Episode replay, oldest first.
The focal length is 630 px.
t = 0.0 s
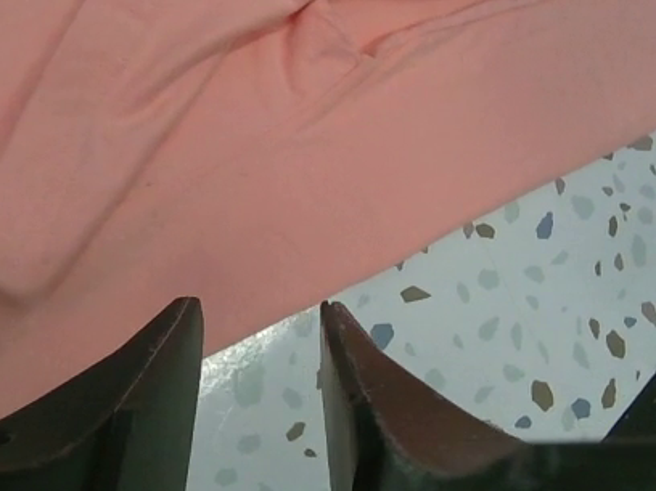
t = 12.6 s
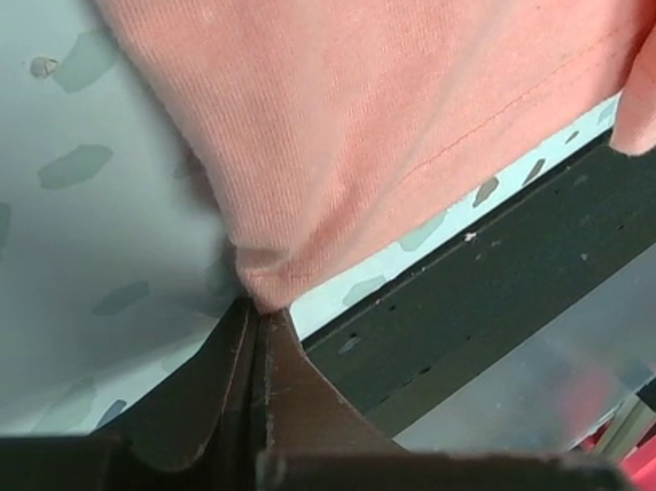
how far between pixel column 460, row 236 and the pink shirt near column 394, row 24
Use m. 0.096 m
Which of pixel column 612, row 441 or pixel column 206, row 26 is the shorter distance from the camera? pixel column 206, row 26
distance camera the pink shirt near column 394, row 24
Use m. 0.105 m
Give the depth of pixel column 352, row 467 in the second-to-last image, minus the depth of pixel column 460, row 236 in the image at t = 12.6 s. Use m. -0.107 m
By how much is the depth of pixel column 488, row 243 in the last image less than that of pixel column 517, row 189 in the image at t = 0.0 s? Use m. 0.170 m
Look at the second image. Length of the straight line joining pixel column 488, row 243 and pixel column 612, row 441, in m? 0.666 m
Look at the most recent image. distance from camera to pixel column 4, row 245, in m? 0.097 m
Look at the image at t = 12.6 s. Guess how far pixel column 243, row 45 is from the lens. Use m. 0.087 m
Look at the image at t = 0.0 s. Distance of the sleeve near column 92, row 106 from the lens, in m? 0.251 m
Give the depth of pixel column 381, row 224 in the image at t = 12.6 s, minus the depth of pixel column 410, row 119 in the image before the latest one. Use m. -0.190 m
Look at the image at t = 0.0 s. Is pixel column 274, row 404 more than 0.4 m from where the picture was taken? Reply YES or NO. NO
